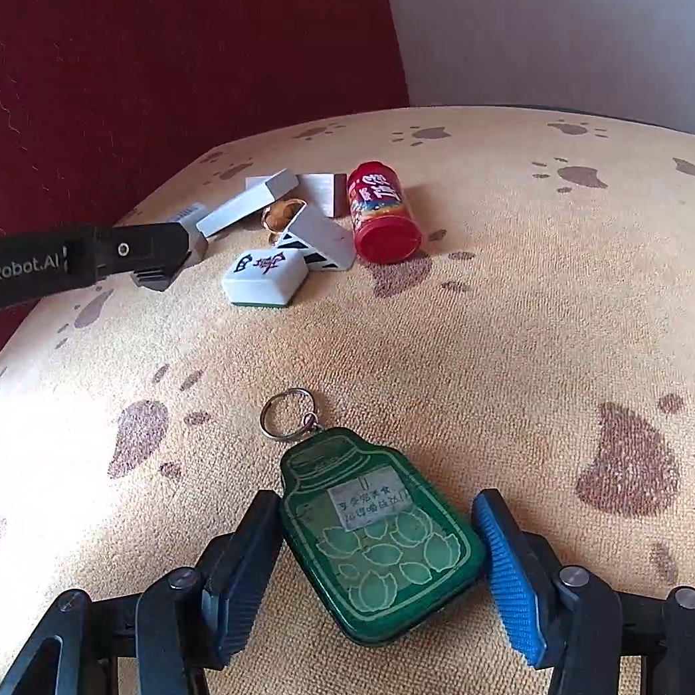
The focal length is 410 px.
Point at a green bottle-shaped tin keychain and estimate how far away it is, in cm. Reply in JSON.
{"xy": [379, 545], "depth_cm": 10.2}
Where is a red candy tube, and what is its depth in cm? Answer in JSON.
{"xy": [387, 234], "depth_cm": 19.6}
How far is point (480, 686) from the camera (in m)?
0.090
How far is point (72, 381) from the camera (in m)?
0.212
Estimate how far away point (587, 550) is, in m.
0.108
